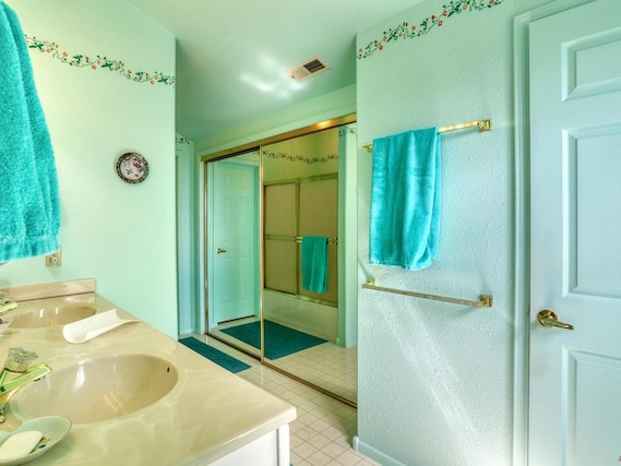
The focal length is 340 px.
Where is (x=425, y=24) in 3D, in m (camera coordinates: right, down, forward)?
(0.52, -0.95, 1.51)

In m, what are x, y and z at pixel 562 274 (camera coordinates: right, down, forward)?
(0.90, 0.15, 1.16)

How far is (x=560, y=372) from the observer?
1161mm

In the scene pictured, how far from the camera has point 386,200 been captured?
1584 millimetres

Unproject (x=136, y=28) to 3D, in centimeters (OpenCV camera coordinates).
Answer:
(-103, -122, 206)

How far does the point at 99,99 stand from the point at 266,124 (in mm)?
1336

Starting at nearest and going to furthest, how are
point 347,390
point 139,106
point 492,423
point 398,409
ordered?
point 492,423
point 398,409
point 139,106
point 347,390

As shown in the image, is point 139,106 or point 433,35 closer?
point 433,35

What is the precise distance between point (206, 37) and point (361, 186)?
54.7 inches

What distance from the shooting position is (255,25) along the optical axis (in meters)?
1.95

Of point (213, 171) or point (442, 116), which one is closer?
point (442, 116)

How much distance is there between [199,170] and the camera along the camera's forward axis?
3736 mm

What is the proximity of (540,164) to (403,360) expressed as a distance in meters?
1.05

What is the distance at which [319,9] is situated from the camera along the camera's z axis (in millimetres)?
1730

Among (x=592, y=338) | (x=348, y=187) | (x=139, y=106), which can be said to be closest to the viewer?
(x=592, y=338)

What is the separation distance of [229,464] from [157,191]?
1.86 m

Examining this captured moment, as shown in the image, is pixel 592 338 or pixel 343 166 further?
pixel 343 166

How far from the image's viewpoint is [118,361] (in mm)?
1100

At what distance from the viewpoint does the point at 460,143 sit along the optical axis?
1.41 meters

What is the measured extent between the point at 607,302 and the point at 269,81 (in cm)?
231

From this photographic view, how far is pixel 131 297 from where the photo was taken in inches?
82.9

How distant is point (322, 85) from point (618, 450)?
2397 mm

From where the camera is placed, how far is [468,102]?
54.3 inches
